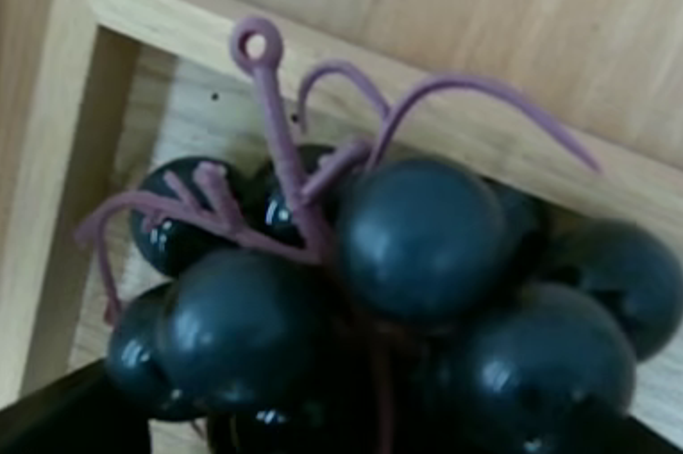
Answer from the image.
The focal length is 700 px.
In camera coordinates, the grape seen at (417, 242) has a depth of 7.3 cm.
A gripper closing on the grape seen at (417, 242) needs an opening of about 1.9 cm.
